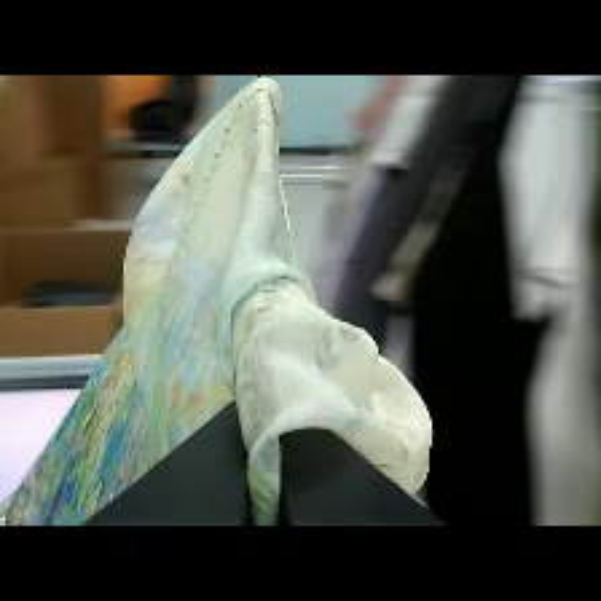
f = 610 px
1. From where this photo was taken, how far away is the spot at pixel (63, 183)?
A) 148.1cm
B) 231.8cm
B)
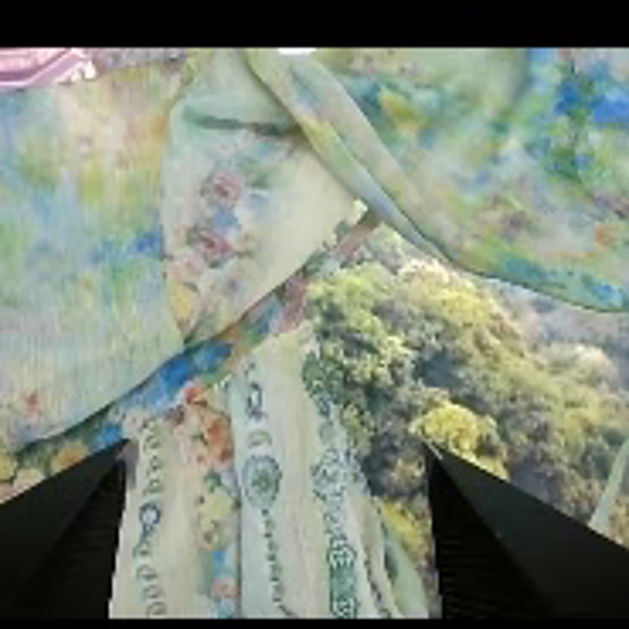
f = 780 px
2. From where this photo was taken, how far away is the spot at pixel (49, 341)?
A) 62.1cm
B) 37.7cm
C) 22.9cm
B)
